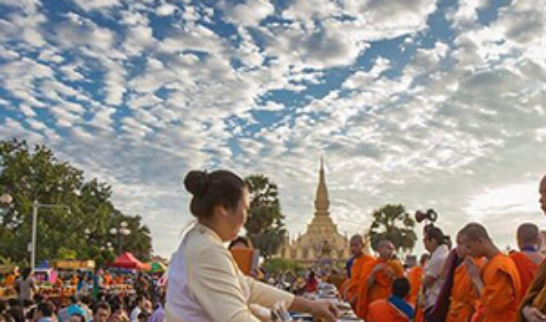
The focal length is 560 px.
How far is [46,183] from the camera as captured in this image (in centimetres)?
3966

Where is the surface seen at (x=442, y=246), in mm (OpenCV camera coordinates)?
(2193, 1114, 7261)

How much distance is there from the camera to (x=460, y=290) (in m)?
5.70

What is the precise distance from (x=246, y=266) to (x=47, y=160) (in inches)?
1446

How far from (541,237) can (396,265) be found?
2.06 metres

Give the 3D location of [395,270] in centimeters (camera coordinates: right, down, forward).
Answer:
(177, 159, 815)

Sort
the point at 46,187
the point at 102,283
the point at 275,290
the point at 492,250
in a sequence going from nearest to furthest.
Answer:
the point at 275,290
the point at 492,250
the point at 102,283
the point at 46,187

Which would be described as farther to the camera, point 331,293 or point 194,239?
point 331,293

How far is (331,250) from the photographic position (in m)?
66.2

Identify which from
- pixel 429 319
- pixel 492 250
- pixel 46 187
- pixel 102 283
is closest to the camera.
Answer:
pixel 492 250

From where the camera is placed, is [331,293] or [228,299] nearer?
[228,299]

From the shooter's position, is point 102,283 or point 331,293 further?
point 102,283

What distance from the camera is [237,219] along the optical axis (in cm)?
238

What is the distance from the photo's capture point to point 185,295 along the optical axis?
2183 millimetres

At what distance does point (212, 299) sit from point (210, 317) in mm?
90

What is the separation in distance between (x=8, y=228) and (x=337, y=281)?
30389 mm

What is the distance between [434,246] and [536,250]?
1.79 m

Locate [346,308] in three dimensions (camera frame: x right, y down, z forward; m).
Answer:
(0.72, 1.44, 5.52)

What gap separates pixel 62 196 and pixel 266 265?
2148cm

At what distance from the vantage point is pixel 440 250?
7169mm

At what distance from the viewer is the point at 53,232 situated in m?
40.6

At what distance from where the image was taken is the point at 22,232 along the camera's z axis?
40.9 meters

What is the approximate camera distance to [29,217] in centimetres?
3996
